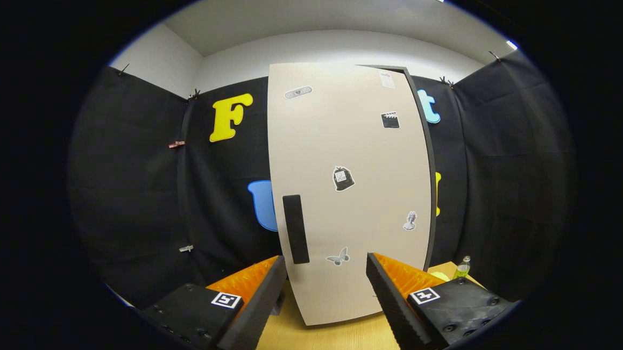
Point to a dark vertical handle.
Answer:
[295, 228]

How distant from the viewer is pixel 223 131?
812 mm

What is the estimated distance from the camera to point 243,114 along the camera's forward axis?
819 millimetres

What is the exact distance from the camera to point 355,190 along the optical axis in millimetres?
342

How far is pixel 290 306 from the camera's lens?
51.7cm

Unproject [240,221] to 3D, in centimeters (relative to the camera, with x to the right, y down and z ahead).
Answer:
(-33.7, 24.3, 75.4)

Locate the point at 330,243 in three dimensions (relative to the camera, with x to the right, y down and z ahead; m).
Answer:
(0.037, 0.157, 0.328)

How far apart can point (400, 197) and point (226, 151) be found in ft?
2.577

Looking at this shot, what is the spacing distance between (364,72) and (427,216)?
44.8 cm

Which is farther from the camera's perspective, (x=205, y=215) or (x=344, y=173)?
(x=205, y=215)

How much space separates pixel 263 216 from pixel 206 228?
33.9 centimetres

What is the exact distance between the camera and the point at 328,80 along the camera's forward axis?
35.0 centimetres

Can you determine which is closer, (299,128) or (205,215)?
(299,128)

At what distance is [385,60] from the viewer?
0.942 m

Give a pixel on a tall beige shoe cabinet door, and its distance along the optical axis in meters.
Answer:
(347,186), 0.340 meters

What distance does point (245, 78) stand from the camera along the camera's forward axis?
90.7 centimetres

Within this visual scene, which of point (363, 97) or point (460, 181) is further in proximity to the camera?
point (460, 181)

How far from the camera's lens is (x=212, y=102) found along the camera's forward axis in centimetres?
83.8

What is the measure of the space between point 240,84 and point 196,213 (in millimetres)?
852
